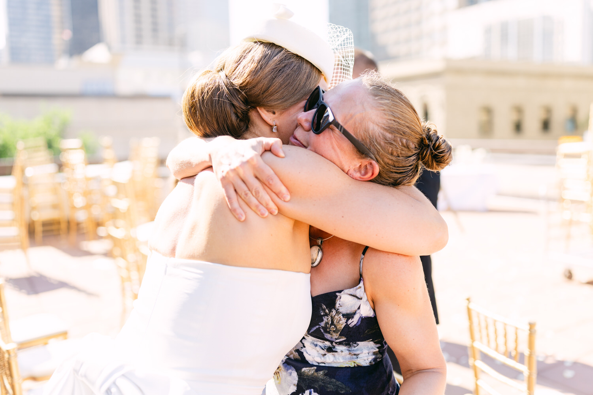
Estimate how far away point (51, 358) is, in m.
2.453
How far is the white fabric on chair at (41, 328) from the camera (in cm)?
282.4
